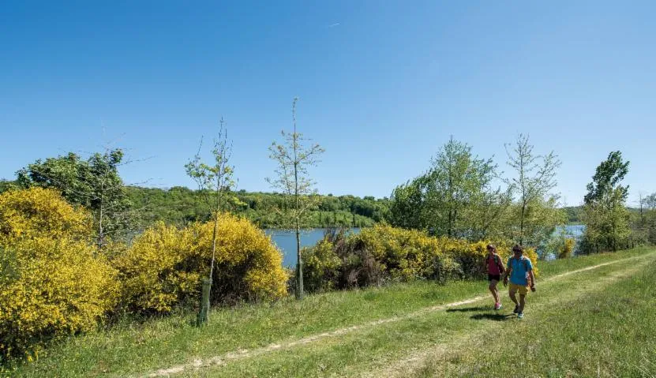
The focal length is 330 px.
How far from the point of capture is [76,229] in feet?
41.5

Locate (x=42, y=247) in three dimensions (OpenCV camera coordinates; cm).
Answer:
(-774, 158, 881)

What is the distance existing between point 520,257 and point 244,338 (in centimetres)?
855

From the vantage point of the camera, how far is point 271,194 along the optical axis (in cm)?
1470

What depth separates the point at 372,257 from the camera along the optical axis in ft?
55.6

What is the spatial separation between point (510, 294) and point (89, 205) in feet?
58.9

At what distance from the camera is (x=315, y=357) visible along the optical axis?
6.98 meters

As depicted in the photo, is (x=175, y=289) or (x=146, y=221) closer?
(x=175, y=289)

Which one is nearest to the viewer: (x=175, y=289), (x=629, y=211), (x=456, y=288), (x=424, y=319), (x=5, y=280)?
(x=5, y=280)

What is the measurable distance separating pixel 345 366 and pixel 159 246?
27.5 feet

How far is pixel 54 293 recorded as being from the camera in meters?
8.05

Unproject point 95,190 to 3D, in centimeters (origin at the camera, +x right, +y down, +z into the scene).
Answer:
(-1006, 7, 1406)

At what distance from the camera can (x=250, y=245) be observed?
43.2 feet

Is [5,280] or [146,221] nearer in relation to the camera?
[5,280]

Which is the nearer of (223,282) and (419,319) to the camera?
(419,319)

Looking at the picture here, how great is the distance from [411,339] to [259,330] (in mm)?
4182

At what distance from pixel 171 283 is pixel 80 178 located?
36.9ft

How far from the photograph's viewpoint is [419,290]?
14.0m

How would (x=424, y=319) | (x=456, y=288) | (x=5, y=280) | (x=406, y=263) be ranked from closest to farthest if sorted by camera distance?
(x=5, y=280) → (x=424, y=319) → (x=456, y=288) → (x=406, y=263)

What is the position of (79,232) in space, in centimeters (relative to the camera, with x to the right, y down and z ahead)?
(-1003, 175, 1312)

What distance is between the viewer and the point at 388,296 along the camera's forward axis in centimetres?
1289

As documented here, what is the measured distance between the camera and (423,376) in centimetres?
569

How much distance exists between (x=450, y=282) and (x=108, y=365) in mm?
14085
